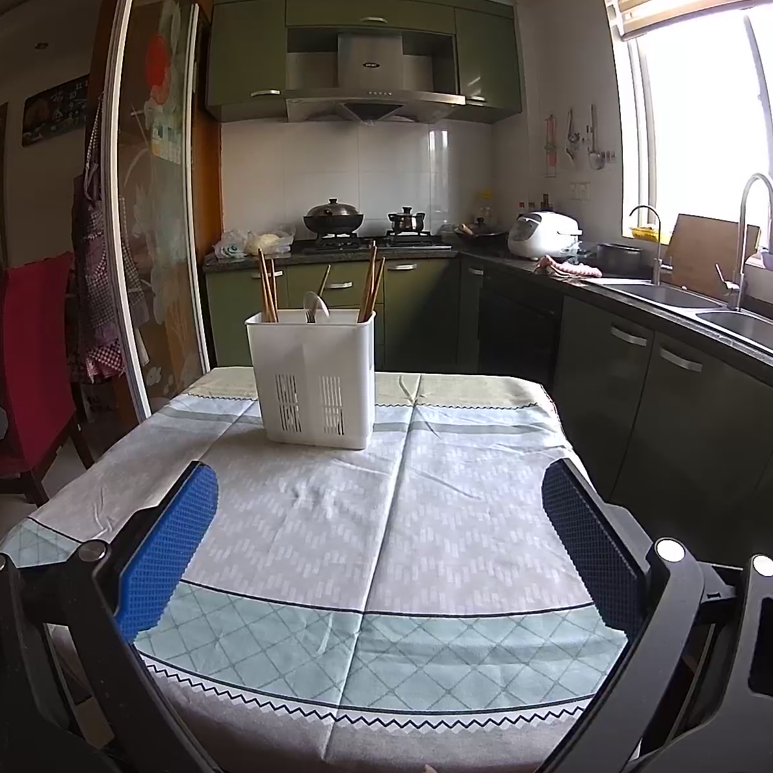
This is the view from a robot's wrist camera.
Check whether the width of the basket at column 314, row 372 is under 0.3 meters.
yep
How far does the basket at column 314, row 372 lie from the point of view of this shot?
About 43.8 centimeters.
